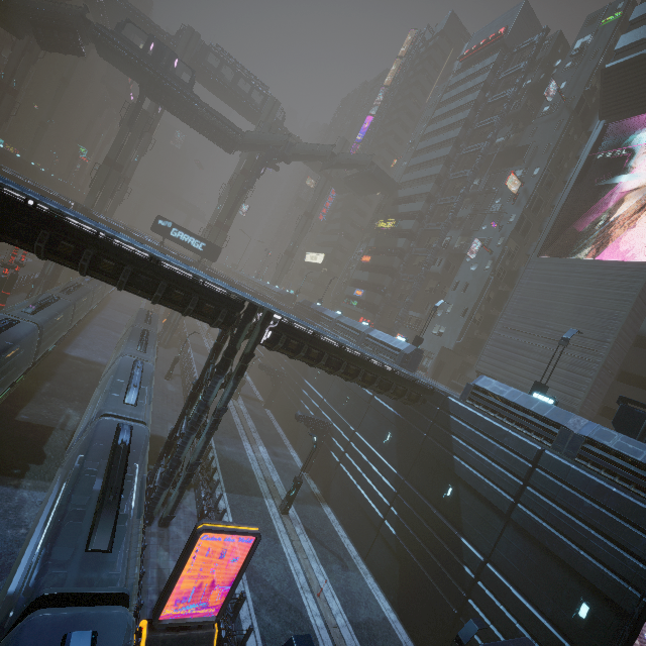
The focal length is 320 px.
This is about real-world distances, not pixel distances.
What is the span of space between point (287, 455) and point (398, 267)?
1207 inches

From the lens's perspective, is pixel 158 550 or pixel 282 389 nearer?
pixel 158 550

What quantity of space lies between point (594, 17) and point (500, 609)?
6130 cm

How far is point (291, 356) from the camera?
56.5ft

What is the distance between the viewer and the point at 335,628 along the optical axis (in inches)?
599

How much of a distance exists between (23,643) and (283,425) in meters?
29.3

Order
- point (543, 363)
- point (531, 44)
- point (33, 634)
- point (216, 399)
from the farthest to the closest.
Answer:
point (531, 44) > point (216, 399) > point (543, 363) > point (33, 634)

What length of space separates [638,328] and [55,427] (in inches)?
1675

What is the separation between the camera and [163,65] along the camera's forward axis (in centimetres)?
3850

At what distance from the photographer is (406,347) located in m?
26.0

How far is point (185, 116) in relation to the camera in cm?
4172

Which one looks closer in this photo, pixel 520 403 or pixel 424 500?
pixel 520 403

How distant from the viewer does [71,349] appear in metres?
31.9

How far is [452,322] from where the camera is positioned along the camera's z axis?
38.2m

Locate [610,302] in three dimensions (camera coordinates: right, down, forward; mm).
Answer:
(22268, -1605, 25047)

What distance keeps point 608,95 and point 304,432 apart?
142ft

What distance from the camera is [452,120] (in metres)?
49.3

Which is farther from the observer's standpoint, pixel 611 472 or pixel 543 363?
pixel 543 363

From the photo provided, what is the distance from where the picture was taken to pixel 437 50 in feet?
233

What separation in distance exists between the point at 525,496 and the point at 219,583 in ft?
46.9

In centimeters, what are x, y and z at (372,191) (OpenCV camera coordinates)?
(933, -2460, 6031)

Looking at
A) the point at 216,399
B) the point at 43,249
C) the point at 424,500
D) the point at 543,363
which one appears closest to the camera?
the point at 43,249

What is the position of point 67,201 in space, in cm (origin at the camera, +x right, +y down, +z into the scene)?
(-2706, -1286, 3416)
